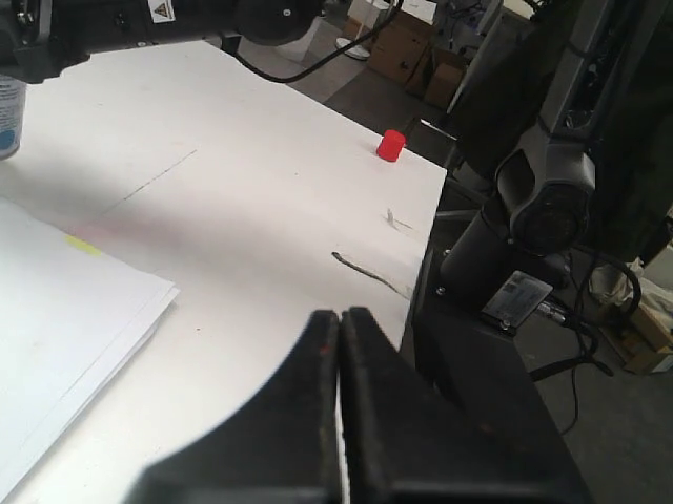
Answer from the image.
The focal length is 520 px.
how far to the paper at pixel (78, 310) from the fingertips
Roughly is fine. 32cm
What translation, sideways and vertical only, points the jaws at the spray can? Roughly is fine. 25cm left, then 3cm up
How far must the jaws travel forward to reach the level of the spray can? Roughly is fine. 31cm
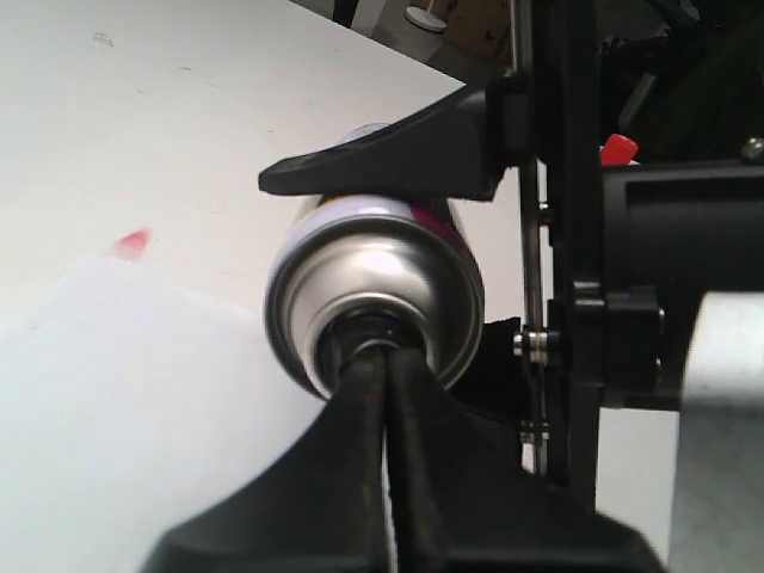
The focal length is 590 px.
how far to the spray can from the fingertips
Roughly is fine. 3cm
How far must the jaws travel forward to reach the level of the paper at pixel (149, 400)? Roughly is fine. 13cm
